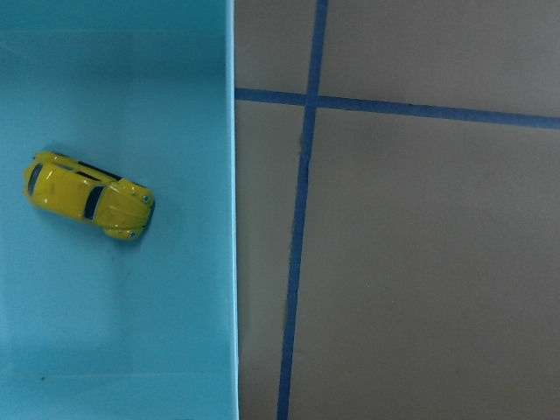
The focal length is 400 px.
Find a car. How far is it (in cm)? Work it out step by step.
Pixel: (65, 185)
Edges: (24, 170), (149, 220)
Apparent size = √((149 − 24)² + (220 − 170)²) = 135 px
Actual size ≈ 10.7 cm
Distance from the camera = focal length × actual size ÷ apparent size = 400 × 10.7 ÷ 135 = 31.7 cm
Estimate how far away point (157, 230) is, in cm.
35.7
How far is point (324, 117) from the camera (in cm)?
35.6
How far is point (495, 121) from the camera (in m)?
0.36
